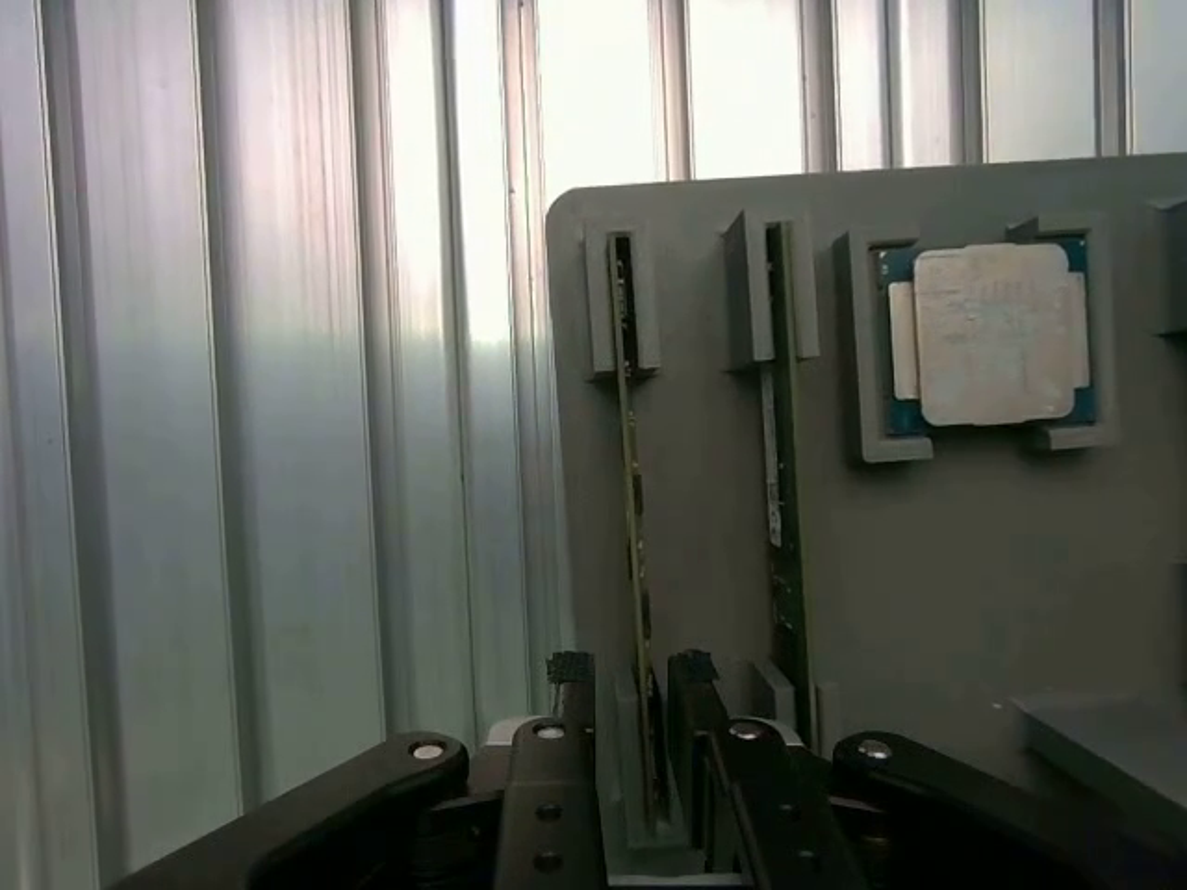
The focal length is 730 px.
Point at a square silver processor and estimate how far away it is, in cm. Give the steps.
Pixel: (995, 332)
Edges: (996, 243), (1005, 423)
Size in pixels = √((1005 − 996)² + (423 − 243)²) = 180 px
Physical size ≈ 4.3 cm
Depth = focal length × physical size / size in pixels = 730 × 4.3 / 180 = 17.4 cm
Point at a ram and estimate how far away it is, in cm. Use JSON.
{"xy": [640, 503], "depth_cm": 18.0}
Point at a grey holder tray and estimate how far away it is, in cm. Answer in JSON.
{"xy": [948, 594], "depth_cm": 18.9}
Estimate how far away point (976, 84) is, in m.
0.196
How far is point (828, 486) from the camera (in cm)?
18.7
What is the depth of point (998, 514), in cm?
18.9
